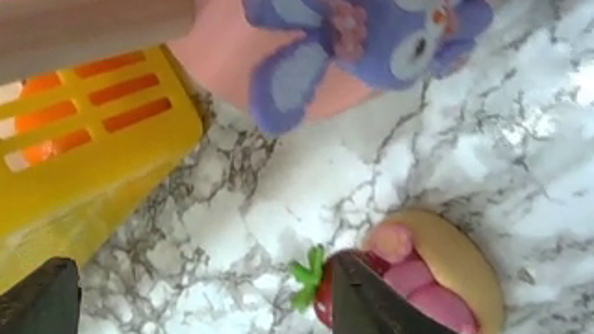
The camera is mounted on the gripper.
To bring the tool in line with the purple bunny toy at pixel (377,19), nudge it right.
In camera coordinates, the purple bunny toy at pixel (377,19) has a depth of 171 millimetres.
